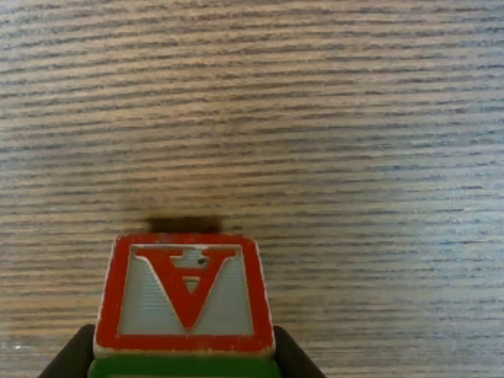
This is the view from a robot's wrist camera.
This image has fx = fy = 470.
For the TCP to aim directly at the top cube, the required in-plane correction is 0 mm to the right and 17 mm up.
